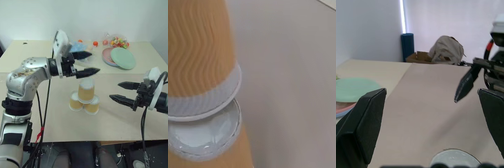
Prompt: what is the distance from camera to the spot at column 238, row 118 minus the distance to the spot at column 193, row 38
Give it in mm. Roughly is fine.
Response: 45 mm

Prompt: Which is nearer to us in this shot, the top cup located at column 176, row 25 or the spot at column 169, row 101?
Response: The top cup located at column 176, row 25

Prompt: Give me the range from the camera to the spot at column 229, row 132. Give it in mm. Roughly is fine.
Response: 192 mm

Prompt: Tell me the distance from the viewpoint to the spot at column 207, row 151. Give it in mm. Roughly is fine.
Response: 184 mm

Prompt: Quick one: depth of the spot at column 218, row 80, in mm? Roughly is fine.
Response: 175 mm

Prompt: Please tell me the depth of the spot at column 183, row 74 as seen from the camera. Give it in mm. Roughly is fine.
Response: 161 mm

Prompt: Judging from the image, how far is the spot at column 169, row 101 from the top cup located at column 176, row 25, in mm? Roughly is fine.
Response: 44 mm

Prompt: How far is it from the spot at column 193, row 38 over to the spot at column 207, row 151, in mm? Roughly is fine.
Response: 67 mm

